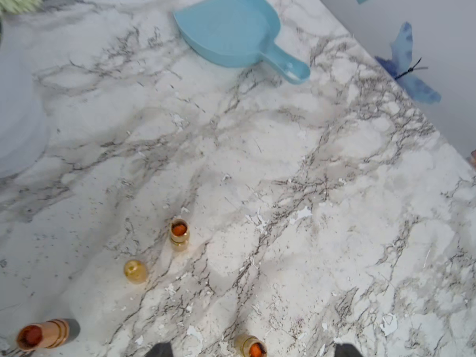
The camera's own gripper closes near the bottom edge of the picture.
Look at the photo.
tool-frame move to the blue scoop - left: 0.029 metres, up: 0.125 metres and forward: 0.379 metres
